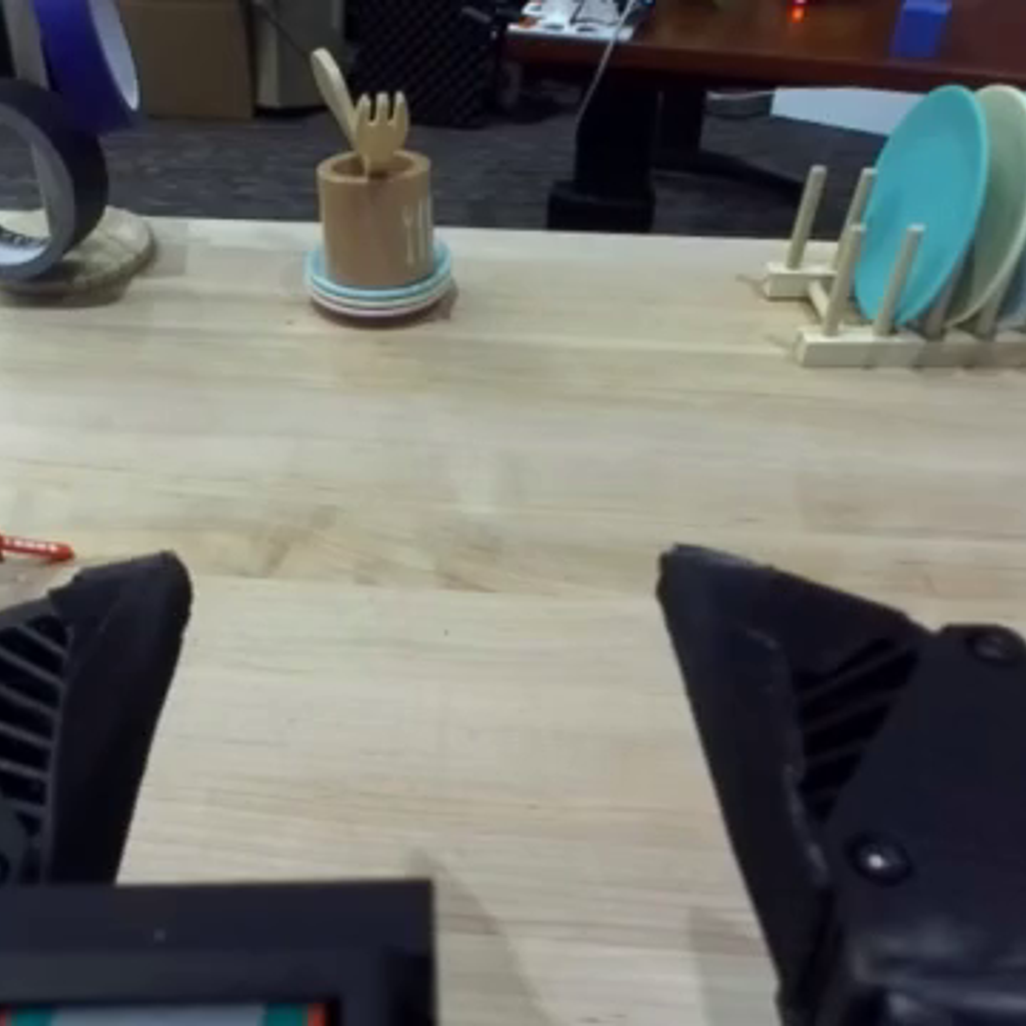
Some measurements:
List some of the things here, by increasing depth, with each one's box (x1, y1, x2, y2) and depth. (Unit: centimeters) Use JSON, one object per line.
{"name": "wooden cup", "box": [316, 151, 436, 288], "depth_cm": 52.5}
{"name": "wooden spoon", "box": [311, 48, 356, 148], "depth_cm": 52.7}

